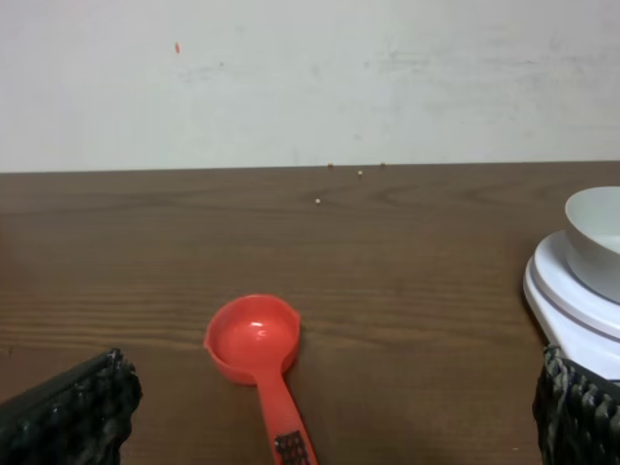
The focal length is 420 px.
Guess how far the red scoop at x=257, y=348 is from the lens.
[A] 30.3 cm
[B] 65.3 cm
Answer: [A] 30.3 cm
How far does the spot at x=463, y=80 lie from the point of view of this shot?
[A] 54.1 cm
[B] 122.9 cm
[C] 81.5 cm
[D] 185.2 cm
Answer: [A] 54.1 cm
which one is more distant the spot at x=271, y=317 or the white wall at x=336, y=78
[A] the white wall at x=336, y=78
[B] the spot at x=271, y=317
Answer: [A] the white wall at x=336, y=78
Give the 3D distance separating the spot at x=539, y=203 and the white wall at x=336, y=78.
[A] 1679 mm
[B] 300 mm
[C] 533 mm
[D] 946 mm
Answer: [B] 300 mm
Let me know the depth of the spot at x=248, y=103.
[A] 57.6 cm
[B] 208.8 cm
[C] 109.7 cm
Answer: [A] 57.6 cm
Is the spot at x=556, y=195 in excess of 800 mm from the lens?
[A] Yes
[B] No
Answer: [B] No
